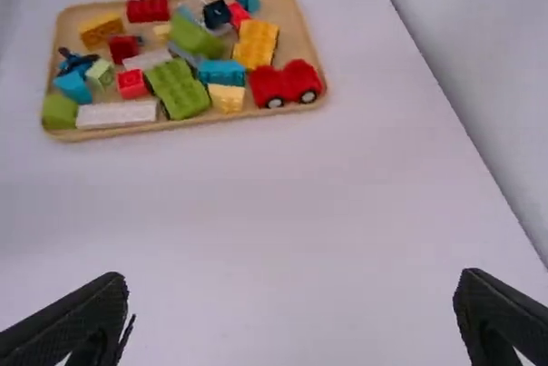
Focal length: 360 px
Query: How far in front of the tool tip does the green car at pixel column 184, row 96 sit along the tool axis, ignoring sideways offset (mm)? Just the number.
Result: 383
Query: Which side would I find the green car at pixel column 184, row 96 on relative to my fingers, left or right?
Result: left
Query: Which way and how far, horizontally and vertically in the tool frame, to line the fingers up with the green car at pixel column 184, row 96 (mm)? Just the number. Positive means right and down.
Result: (-142, 55)
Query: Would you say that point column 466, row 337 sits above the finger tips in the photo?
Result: no
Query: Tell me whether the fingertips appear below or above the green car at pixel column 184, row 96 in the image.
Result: below
